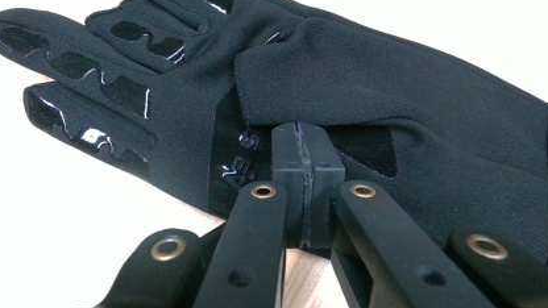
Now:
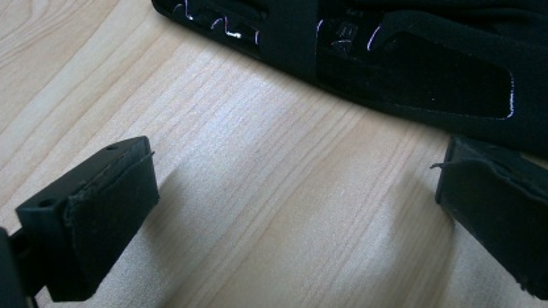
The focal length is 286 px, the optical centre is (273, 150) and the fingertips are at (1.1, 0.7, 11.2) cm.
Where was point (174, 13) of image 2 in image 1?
[52, 130]
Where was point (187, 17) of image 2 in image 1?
[66, 135]
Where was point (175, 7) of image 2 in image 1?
[54, 125]
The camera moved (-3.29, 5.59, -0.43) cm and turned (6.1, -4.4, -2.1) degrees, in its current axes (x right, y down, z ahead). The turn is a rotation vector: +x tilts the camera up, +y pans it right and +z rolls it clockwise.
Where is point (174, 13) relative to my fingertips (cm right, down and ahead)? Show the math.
Match in image 1: (52, 130)
Lens distortion: small
With the camera's turn undone = (52, 130) rotated by (-6.1, 4.4, 2.1) degrees = (86, 154)
Disparity in y = 154 - 13 = 141 px
Pixels from centre = 154 - 150 = 4 px
Depth = (focal length * move down - pixels from centre * move ahead) / disparity = (286 * 5.59 - 4 * (-0.43)) / 141 = (1598.74 - (-1.72)) / 141 = 1600.46 / 141 = 11.4 cm
Right of the camera = (x - centre x) * depth / focal length = (174 - 273) * 11.4 / 286 = -3.9 cm
Down from the camera = (y - centre y) * depth / focal length = (13 - 150) * 11.4 / 286 = -5.5 cm
Offset = (right, down, depth) - fingertips = (-3.9, -5.5, 11.4) - (1.1, 0.7, 11.2) = (-5.0, -6.2, 0.2) cm
If I closed now, would that point be between the fingertips? no
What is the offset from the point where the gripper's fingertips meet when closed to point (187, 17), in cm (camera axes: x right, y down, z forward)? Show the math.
Match in image 1: (66, 135)
Lens distortion: small
With the camera's turn undone = (66, 135) rotated by (-6.1, 4.4, 2.1) degrees = (98, 159)
Disparity in y = 159 - 17 = 142 px
Pixels from centre = 159 - 150 = 9 px
Depth = (focal length * move down - pixels from centre * move ahead) / disparity = (286 * 5.59 - 9 * (-0.43)) / 142 = (1598.74 - (-3.87)) / 142 = 1602.61 / 142 = 11.3 cm
Right of the camera = (x - centre x) * depth / focal length = (187 - 273) * 11.3 / 286 = -3.4 cm
Down from the camera = (y - centre y) * depth / focal length = (17 - 150) * 11.3 / 286 = -5.3 cm
Offset = (right, down, depth) - fingertips = (-3.4, -5.3, 11.3) - (1.1, 0.7, 11.2) = (-4.5, -6.0, 0.1) cm
If I closed now, would that point be between the fingertips? no
